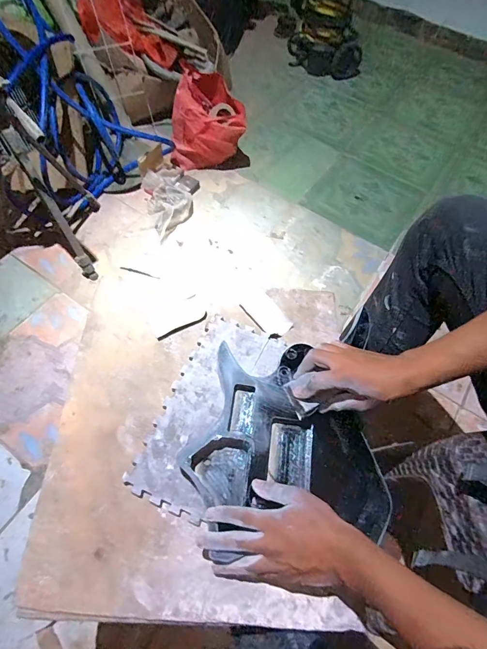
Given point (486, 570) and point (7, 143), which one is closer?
point (486, 570)

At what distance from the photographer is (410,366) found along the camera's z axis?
17.64 inches

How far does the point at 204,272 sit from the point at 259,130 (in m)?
0.75

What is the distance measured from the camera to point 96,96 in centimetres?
128.3

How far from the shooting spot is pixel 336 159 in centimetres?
147.6

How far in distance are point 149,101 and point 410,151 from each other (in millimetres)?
1086

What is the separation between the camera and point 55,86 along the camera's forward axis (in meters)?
1.02

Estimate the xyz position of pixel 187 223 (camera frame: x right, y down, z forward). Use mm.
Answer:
(-201, -361, 1272)

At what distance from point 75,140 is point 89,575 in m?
1.27

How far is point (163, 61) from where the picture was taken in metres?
1.32

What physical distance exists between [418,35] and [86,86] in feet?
5.70

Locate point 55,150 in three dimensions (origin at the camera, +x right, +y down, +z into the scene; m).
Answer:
(-0.590, -0.546, 1.122)

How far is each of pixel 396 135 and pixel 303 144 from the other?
42.0 cm

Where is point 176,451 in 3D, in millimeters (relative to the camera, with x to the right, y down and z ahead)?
(-98, 187, 524)

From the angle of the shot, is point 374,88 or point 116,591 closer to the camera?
point 116,591

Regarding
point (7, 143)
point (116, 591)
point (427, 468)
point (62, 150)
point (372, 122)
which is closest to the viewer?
point (116, 591)

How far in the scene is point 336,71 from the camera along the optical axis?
1.72 metres

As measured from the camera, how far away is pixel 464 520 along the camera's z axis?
488 mm

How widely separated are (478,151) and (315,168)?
0.75 meters

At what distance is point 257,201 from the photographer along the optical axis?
52.53 inches

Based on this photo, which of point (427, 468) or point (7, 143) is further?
point (7, 143)

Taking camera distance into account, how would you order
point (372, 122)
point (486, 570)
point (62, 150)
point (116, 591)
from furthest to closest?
1. point (372, 122)
2. point (62, 150)
3. point (116, 591)
4. point (486, 570)

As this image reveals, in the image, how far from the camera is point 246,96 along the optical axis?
157.6cm
